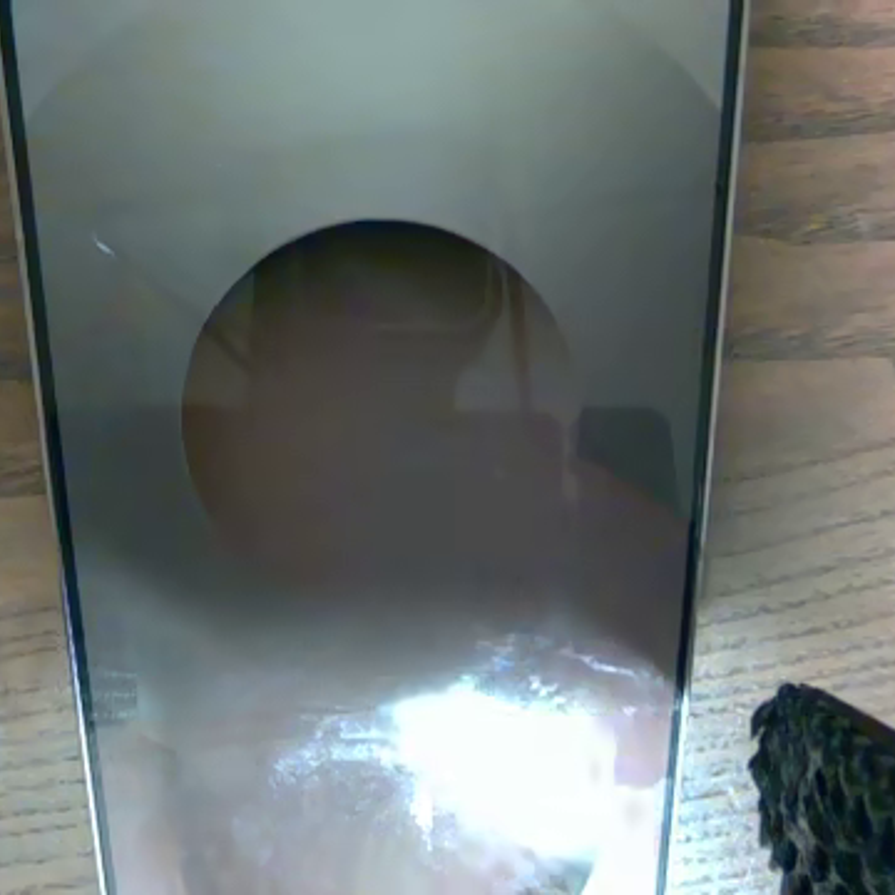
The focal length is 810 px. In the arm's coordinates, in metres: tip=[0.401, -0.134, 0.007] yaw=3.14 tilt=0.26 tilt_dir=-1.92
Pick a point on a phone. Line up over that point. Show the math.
Phone: at (376, 806)
Spot straight below the gripper: (366, 686)
Offset right in the picture: about 0.001 m
Offset up in the picture: about -0.018 m
Picture right, in the arm's axes = (cos(yaw), sin(yaw)) = (cos(3.14), sin(3.14)) = (-1.000, 0.002)
Picture up, in the arm's axes = (-sin(yaw), cos(yaw)) = (-0.002, -1.000)
Move = offset right * picture right + offset up * picture up = 0.001 * (-1.000, 0.002) + (-0.018) * (-0.002, -1.000) = (-0.001, 0.018) m
Target = tip + move = (0.401, -0.134) + (-0.001, 0.018) = (0.400, -0.116) m
Length of the move = sqrt((-0.001)^2 + 0.018^2) = 0.018 m
Lined up already (within 0.02 m)? 0.018 < 0.02, so yes
